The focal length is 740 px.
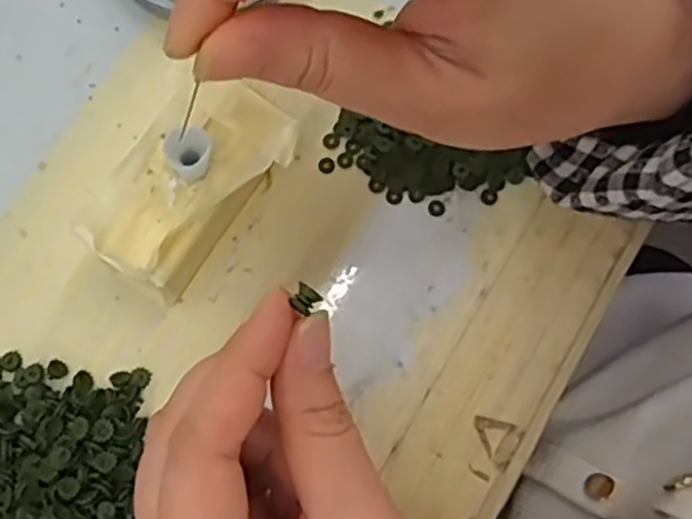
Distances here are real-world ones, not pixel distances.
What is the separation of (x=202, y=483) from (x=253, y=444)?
0.035 metres

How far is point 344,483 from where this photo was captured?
18.0 cm

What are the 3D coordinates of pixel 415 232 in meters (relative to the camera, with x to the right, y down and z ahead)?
(0.023, -0.009, 0.270)

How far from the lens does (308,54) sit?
16.8 cm

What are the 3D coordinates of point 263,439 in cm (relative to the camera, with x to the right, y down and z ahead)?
(-2.3, 4.9, 20.0)

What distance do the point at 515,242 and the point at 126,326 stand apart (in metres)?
0.141

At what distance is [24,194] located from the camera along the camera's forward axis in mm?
258

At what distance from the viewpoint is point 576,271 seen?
0.893ft

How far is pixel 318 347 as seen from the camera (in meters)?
0.187

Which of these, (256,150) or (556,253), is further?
(556,253)

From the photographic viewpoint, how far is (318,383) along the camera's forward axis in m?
0.186

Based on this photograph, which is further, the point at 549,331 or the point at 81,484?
the point at 549,331

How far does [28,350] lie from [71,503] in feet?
0.183

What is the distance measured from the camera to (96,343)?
24.9 cm

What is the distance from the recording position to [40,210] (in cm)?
25.7

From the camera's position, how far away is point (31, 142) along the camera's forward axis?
0.262 meters

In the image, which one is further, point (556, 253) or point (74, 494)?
point (556, 253)

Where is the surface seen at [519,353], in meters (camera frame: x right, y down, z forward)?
(0.058, 0.032, 0.265)

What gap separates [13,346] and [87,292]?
3.2cm

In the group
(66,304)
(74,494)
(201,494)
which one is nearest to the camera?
(201,494)

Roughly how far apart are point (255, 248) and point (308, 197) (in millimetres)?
26

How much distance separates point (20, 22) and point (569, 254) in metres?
0.221

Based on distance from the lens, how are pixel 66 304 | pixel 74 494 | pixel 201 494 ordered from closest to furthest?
pixel 201 494 < pixel 74 494 < pixel 66 304
